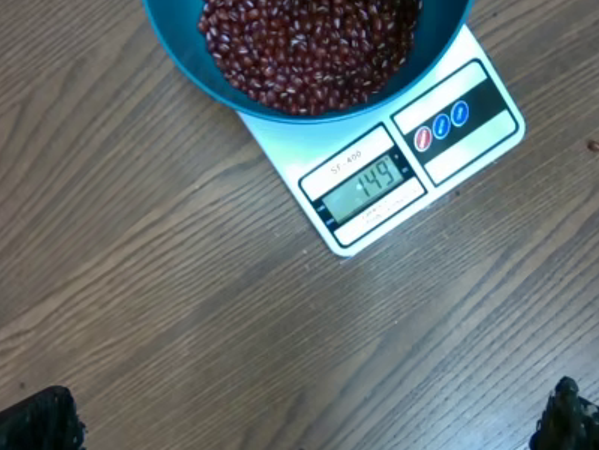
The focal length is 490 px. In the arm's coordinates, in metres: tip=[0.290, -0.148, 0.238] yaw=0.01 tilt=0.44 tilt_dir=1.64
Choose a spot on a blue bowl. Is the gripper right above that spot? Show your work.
Blue bowl: pixel (447, 18)
Where the gripper would land: (326, 286)
Error right in the picture ≈ 0.064 m
Error up in the picture ≈ 0.151 m
Picture right, in the arm's axes = (cos(yaw), sin(yaw)) = (cos(0.01), sin(0.01)) = (1.000, 0.010)
Picture up, in the arm's axes = (-sin(yaw), cos(yaw)) = (-0.010, 1.000)
Move = error right × picture right + error up × picture up = 0.064 × (1.000, 0.010) + 0.151 × (-0.010, 1.000) = (0.062, 0.152) m
Goal = tip + move = (0.290, -0.148) + (0.062, 0.152) = (0.352, 0.004) m
Length of the move = √(0.062² + 0.152²) = 0.164 m
Lined up (within 0.02 m)? 0.164 ≥ 0.02, so no
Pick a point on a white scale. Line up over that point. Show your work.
White scale: pixel (367, 167)
Where the gripper would land: (326, 286)
Error right in the picture ≈ 0.027 m
Error up in the picture ≈ 0.081 m
Picture right, in the arm's axes = (cos(yaw), sin(yaw)) = (cos(0.01), sin(0.01)) = (1.000, 0.010)
Picture up, in the arm's axes = (-sin(yaw), cos(yaw)) = (-0.010, 1.000)
Move = error right × picture right + error up × picture up = 0.027 × (1.000, 0.010) + 0.081 × (-0.010, 1.000) = (0.026, 0.081) m
Goal = tip + move = (0.290, -0.148) + (0.026, 0.081) = (0.316, -0.067) m
Length of the move = √(0.026² + 0.081²) = 0.085 m
Lined up before moving (within 0.02 m)? 0.085 ≥ 0.02, so no
